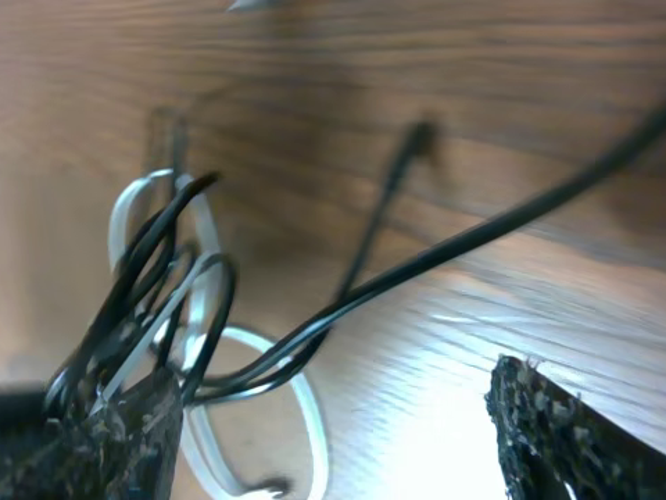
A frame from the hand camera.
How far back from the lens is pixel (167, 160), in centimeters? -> 27.0 centimeters
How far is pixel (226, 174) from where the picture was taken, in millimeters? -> 236 millimeters
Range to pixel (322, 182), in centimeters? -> 19.8 centimeters
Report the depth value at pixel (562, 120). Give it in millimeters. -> 139 millimeters
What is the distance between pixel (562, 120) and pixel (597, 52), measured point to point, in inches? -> 0.8 inches
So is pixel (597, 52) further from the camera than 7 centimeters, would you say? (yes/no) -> Yes
